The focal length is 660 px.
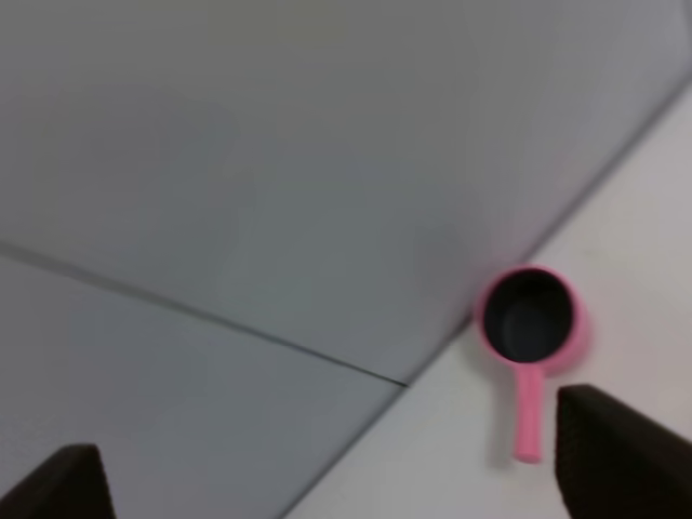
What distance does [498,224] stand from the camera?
22.50 inches

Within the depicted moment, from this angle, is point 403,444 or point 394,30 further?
point 403,444

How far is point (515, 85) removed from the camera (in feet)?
1.58

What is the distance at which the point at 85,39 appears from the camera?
0.994 ft

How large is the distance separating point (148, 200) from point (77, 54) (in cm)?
8.9

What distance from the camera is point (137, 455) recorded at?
0.49m

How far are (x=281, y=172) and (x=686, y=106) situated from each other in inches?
15.32

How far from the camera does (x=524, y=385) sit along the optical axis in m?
0.52

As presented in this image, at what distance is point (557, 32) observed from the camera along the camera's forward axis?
476mm

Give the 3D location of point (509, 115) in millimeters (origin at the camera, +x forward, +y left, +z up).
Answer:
(499, -125, 106)

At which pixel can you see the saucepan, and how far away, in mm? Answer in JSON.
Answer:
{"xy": [530, 325], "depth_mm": 570}

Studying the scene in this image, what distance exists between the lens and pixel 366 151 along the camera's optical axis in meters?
0.44

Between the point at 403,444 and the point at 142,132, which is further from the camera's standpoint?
the point at 403,444

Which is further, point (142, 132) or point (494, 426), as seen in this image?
point (494, 426)

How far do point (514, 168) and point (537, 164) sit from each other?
0.093 ft

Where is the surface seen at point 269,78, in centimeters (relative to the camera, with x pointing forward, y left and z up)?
(36.6, 4.2, 9.8)

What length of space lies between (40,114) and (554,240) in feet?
1.47

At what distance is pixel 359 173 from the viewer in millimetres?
445
